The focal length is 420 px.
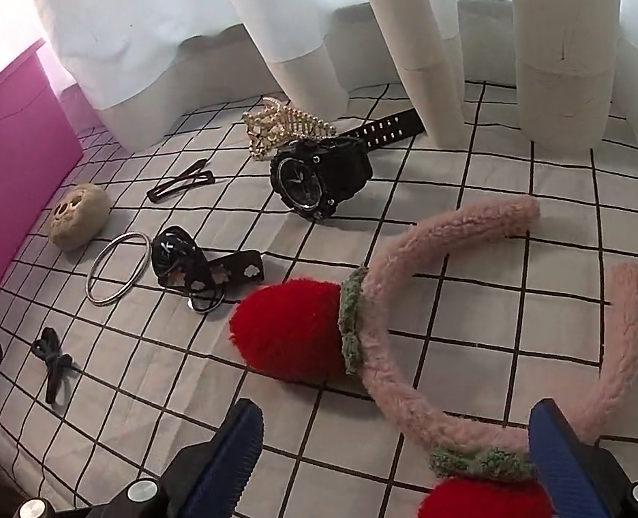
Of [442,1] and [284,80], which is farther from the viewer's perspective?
[284,80]

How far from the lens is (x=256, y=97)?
1.473ft

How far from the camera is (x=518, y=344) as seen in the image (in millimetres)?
195

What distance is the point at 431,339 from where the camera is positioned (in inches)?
8.32

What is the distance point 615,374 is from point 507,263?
0.316 feet

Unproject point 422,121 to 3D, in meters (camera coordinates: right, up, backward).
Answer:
(0.074, 0.105, -0.297)

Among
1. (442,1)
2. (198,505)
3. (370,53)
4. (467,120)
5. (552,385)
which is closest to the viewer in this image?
(198,505)

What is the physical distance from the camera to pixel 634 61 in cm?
23.1

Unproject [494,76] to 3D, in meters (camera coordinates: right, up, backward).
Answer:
(0.157, 0.178, -0.346)

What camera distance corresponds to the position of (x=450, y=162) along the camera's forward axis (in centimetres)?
29.3

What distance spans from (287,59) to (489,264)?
0.234m

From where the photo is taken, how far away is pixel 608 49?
0.203m

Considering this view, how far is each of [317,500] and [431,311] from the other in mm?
117

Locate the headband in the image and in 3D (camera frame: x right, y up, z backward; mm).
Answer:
(380, 356), at (27, -43, -181)

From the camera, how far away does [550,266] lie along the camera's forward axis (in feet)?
0.712

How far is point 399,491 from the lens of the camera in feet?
0.551

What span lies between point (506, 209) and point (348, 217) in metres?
0.107

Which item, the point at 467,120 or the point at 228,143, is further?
the point at 228,143
